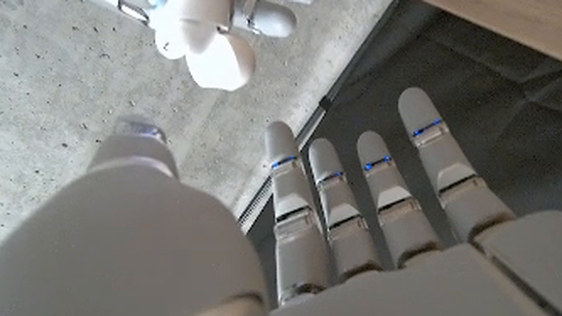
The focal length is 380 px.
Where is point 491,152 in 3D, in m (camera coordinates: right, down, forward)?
(0.320, -0.007, 0.540)

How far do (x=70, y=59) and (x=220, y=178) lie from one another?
0.375 meters

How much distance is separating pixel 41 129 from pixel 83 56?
0.469 feet

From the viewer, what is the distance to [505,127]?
53.6 centimetres

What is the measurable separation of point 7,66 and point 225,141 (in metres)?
0.392

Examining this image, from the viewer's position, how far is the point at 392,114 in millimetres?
720

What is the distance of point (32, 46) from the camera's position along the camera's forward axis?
0.645m

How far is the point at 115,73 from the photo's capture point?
28.16 inches

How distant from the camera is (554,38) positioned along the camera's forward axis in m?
0.456

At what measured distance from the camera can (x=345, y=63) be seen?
89.7 cm

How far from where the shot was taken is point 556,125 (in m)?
0.482

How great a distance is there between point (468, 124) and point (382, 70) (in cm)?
24.2

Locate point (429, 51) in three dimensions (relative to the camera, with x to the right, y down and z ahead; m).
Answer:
(0.281, -0.183, 0.694)

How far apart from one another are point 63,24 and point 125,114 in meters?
0.166

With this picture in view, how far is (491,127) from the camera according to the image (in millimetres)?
552

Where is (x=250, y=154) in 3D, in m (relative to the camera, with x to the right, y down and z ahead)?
(-0.069, -0.005, 0.930)

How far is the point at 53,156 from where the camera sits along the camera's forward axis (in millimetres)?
738

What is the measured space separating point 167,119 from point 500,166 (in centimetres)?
62.0
